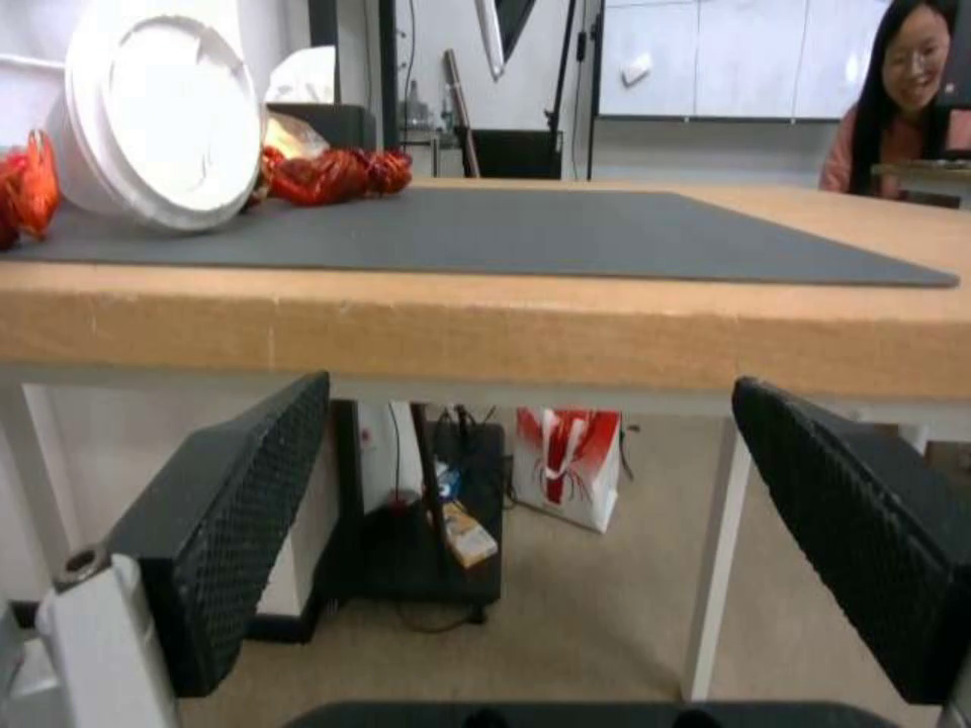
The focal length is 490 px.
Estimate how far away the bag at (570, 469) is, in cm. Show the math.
Physical span ≈ 29.9 cm
Edges: (513, 467), (618, 472)
Apparent span = sqrt((618 - 513)^2 + (472 - 467)^2) = 105 px
Depth = focal length * physical span / apparent span = 490 * 29.9 / 105 = 139.5 cm
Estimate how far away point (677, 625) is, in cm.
109.9
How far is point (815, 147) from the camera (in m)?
2.658
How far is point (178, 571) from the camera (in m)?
0.062
